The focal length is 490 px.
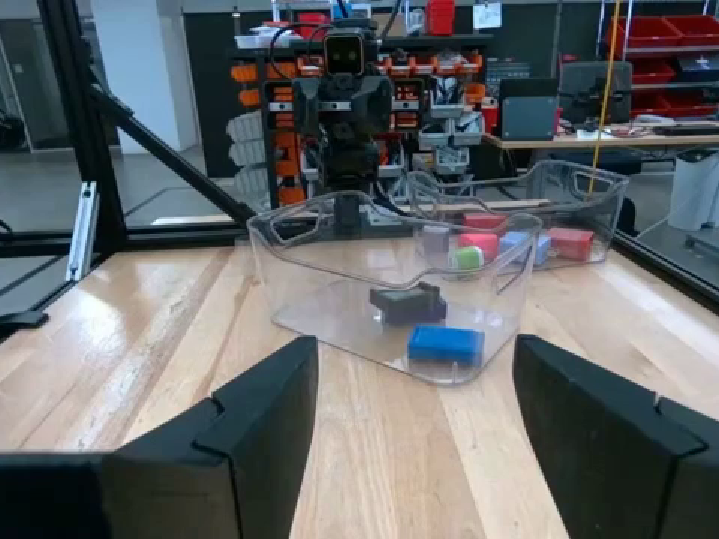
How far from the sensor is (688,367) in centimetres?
39.4

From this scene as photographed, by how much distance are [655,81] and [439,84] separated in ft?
11.240

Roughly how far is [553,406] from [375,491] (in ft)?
0.769

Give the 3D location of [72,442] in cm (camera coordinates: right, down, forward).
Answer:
(-20.3, 12.3, 34.3)

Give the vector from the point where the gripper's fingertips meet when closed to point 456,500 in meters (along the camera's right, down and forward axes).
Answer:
(0.044, 0.117, 0.172)

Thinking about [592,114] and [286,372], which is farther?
[592,114]

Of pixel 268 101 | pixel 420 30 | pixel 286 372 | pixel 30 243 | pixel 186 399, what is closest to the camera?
pixel 286 372

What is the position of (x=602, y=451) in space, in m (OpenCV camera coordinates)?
(0.036, 0.027, 0.071)

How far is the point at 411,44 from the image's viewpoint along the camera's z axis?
2206 mm

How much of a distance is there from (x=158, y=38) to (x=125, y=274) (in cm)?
488.9

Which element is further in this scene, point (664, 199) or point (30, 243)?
point (664, 199)

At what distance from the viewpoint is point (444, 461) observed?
1.015 feet

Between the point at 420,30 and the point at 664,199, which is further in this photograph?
the point at 664,199

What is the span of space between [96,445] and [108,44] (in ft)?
17.809

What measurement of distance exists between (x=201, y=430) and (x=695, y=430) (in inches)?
2.53

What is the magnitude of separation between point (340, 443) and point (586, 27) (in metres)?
5.257

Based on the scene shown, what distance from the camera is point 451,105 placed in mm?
2197

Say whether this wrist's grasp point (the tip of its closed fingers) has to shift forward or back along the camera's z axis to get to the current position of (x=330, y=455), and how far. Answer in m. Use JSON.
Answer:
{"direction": "forward", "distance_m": 0.211}

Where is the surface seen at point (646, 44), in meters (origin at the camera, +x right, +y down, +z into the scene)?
(2.714, -2.131, 4.483)

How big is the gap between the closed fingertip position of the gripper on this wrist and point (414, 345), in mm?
296

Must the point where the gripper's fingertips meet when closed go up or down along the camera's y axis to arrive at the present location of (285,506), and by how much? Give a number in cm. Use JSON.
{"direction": "down", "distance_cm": 2.1}

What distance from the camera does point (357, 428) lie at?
1.128 ft

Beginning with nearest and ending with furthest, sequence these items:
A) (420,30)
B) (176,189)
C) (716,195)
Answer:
(420,30)
(716,195)
(176,189)

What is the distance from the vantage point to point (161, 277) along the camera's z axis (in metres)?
0.629

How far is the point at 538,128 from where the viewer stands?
2208 millimetres

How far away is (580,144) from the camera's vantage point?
2.165m

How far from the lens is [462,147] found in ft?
7.553
